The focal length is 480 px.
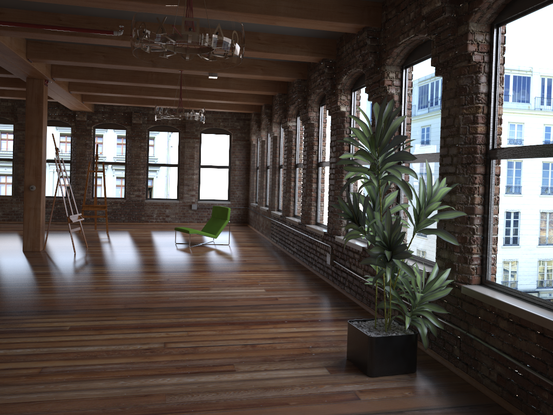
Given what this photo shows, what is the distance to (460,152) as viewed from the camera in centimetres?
377

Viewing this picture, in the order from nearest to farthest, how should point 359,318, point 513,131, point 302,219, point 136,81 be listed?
point 513,131, point 359,318, point 302,219, point 136,81

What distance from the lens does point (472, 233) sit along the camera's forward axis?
12.1 ft

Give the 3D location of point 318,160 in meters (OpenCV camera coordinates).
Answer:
(0.70, -0.41, 7.97)

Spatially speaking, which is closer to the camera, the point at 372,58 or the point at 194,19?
the point at 194,19

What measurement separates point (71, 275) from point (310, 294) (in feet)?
11.1

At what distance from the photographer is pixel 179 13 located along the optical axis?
305 cm

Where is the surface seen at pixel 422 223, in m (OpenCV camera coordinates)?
(1.08, 0.28, 3.53)

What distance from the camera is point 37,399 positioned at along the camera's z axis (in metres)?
3.08

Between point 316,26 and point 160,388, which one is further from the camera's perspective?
point 316,26

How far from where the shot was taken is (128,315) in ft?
16.2

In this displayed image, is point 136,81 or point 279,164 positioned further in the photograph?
point 279,164

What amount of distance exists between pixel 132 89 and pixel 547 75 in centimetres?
872

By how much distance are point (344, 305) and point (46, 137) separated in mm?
6377

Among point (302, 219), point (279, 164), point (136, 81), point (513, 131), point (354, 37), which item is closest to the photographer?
point (513, 131)

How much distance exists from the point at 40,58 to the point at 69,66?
4.87 feet

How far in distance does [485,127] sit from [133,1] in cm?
341

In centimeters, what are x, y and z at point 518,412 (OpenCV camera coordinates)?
(154, 144, 304)

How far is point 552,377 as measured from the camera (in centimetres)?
280

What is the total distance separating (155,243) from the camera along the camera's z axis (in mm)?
10013

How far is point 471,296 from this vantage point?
3554mm

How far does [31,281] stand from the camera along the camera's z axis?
6306mm

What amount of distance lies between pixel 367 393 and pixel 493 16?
290 cm
